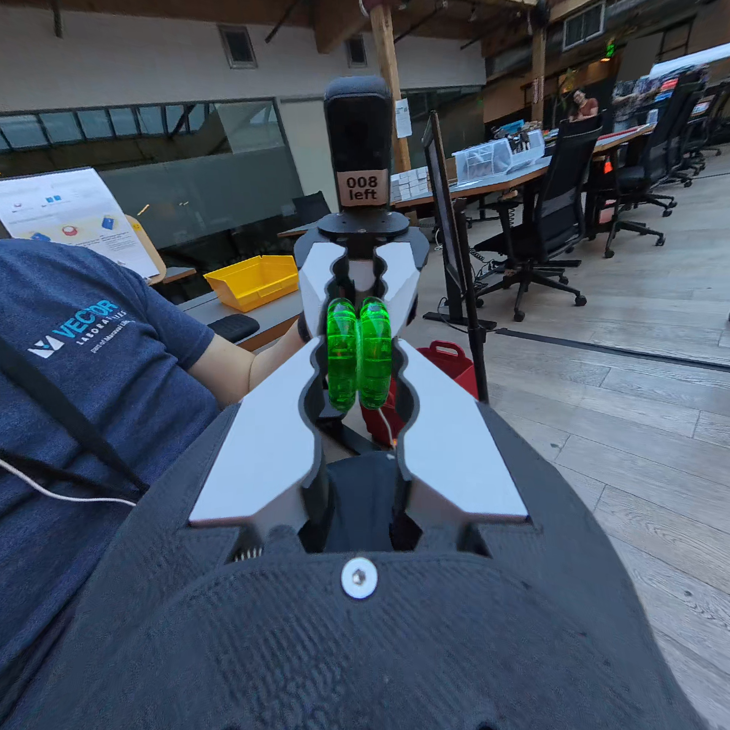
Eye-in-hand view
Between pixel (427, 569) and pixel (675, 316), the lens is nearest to pixel (427, 569).
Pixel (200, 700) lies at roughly 0.04 m from the camera.
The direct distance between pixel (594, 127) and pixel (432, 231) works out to 3.24 m.
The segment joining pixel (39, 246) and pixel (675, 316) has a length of 2.37 m.
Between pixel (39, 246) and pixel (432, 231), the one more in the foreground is pixel (39, 246).
